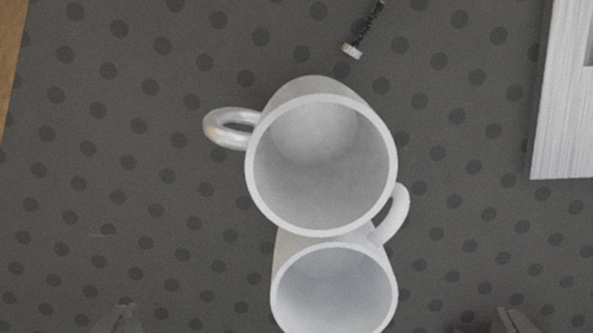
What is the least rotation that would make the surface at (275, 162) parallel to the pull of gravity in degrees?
5

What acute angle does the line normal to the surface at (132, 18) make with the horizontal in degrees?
90

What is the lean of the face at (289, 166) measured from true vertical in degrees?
6

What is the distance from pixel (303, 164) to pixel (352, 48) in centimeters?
8.9

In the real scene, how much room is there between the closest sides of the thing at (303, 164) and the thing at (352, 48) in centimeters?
1.8

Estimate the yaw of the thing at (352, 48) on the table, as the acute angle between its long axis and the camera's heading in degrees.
33

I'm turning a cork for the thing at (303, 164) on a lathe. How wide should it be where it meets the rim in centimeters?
7.1

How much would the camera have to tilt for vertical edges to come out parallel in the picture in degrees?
70

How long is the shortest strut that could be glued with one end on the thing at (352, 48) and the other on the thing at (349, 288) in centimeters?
8.4

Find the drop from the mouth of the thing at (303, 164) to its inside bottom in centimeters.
9.2

